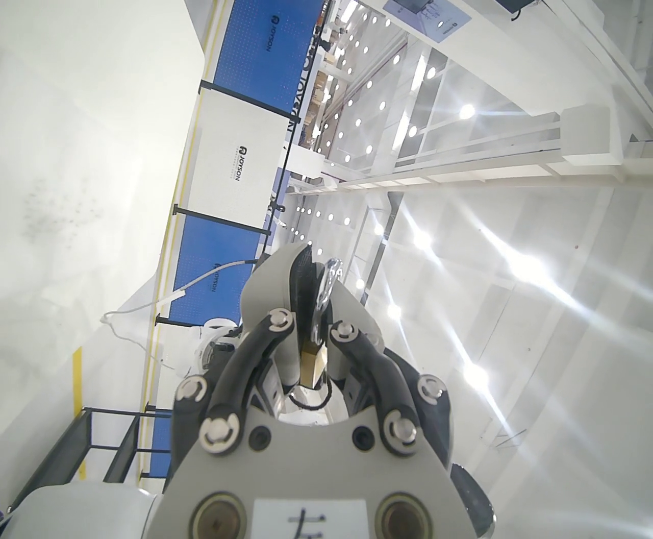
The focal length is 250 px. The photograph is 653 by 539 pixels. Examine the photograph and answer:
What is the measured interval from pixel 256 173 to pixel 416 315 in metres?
5.256

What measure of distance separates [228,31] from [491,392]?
6.905 metres

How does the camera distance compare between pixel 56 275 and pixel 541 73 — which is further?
pixel 541 73

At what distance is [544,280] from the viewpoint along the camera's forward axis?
4022mm

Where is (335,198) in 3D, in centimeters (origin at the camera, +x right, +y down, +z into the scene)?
(72.8, -285.0, 981.1)

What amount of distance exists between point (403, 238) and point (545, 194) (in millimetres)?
3304

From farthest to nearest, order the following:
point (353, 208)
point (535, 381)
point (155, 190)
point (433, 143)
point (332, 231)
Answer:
point (332, 231) > point (353, 208) > point (433, 143) > point (535, 381) > point (155, 190)

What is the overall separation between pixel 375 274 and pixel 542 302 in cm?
432.6

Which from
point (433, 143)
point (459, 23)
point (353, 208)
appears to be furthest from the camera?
point (353, 208)

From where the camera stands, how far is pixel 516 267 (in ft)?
14.611

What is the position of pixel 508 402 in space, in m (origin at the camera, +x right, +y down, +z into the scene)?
(3.532, 2.464, 4.293)

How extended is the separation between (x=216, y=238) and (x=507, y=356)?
542.8cm

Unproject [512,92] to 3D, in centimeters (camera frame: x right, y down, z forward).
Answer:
(249.5, -226.4, 289.6)

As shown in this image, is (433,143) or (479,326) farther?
(433,143)

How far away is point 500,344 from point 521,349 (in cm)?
35.9

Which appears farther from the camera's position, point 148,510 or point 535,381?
point 535,381

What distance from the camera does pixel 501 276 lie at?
4653 mm

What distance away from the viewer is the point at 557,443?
11.595 feet

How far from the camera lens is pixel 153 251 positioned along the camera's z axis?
0.622m

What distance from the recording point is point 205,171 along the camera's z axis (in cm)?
284.2

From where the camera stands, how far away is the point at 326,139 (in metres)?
10.154

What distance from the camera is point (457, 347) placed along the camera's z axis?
527.8cm

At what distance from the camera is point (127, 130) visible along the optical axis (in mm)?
339
